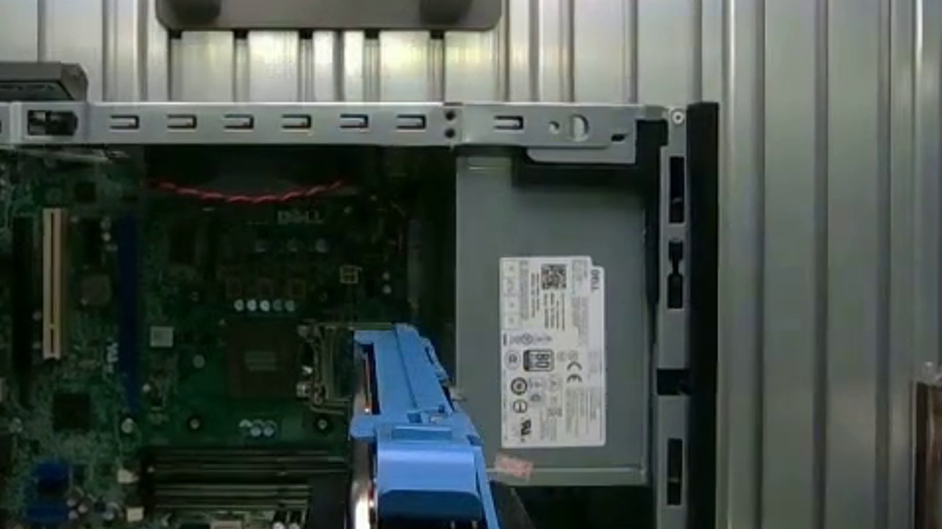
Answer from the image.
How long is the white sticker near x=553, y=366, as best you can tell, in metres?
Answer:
0.076 m
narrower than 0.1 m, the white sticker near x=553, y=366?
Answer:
yes
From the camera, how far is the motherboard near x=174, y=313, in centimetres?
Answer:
45.3 cm
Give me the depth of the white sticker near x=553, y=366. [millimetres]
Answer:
314 mm
